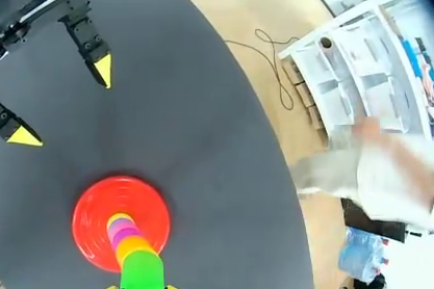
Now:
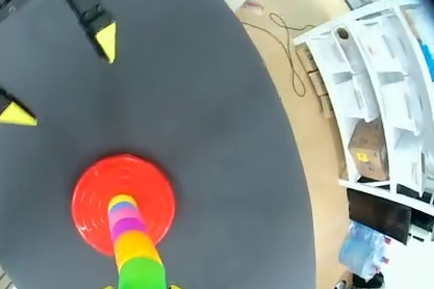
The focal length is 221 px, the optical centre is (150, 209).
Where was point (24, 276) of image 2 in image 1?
out of view
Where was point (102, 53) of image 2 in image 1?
[100, 80]
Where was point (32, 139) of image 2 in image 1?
[34, 161]
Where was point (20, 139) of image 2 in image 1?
[23, 161]
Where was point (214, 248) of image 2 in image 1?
[211, 261]
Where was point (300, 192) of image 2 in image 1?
[290, 202]
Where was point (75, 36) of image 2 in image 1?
[75, 66]
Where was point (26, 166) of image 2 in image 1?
[28, 188]
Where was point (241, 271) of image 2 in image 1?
[239, 282]
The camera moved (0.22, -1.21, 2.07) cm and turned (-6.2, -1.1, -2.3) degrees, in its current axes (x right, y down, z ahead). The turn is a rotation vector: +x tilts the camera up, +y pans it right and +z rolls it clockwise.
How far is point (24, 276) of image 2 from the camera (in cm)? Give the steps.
In image 1: out of view, so can't triangulate
Estimated depth ≈ 38.8 cm
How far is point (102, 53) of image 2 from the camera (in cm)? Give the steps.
In image 1: (100, 80)
Lens distortion: too large to triangulate
Estimated depth ≈ 15.2 cm
